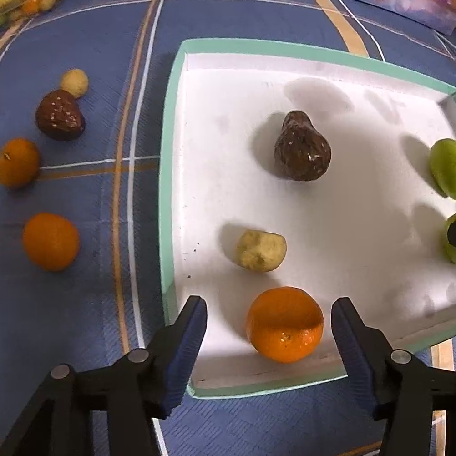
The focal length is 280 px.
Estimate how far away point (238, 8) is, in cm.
23.2
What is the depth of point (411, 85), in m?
0.23
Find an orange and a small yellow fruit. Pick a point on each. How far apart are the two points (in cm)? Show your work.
Orange: at (283, 319), depth ~ 12.5 cm
Small yellow fruit: at (75, 83), depth ~ 15.6 cm
Gap in the image plane ~ 21.7 cm
Depth gap = 15.6 - 12.5 = 3.1 cm
Total distance = sqrt(gap in the image plane**2 + depth gap**2) = sqrt(21.7**2 + 3.1**2) = 21.9 cm
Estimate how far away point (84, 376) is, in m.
0.07
